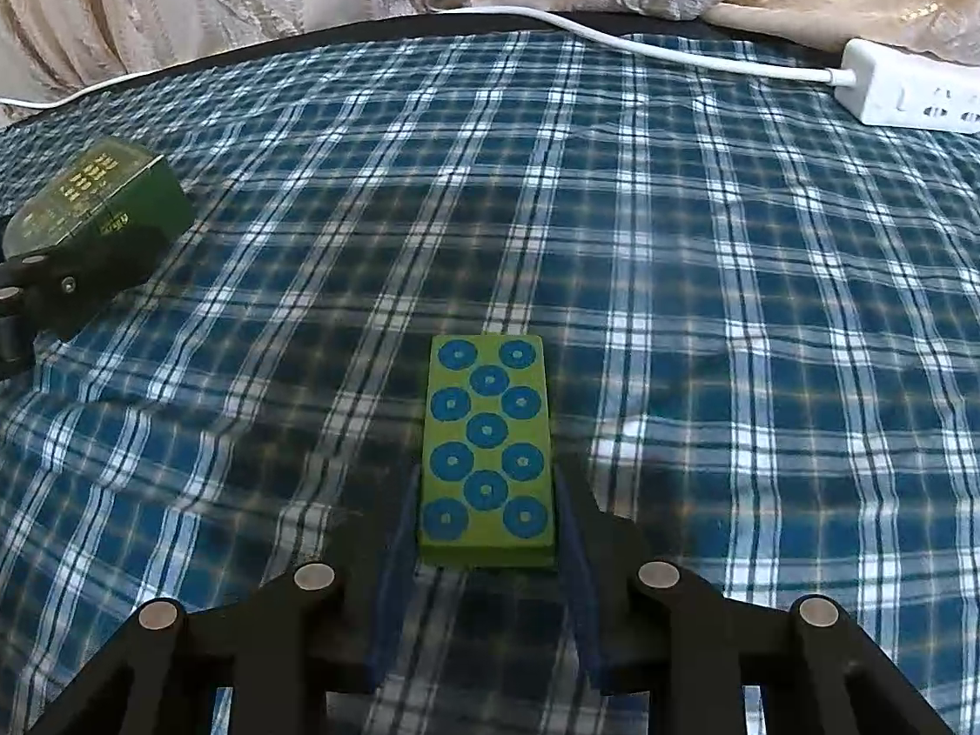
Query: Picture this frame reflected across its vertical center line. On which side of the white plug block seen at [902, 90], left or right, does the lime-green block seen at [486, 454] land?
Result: right
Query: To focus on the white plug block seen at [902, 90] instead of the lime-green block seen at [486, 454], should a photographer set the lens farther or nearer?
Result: farther
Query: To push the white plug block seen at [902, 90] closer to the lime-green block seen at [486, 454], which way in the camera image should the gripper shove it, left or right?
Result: left
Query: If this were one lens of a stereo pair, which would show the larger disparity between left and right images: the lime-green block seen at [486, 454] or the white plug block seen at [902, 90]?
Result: the lime-green block
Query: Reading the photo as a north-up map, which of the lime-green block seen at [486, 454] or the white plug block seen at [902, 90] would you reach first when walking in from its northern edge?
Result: the white plug block
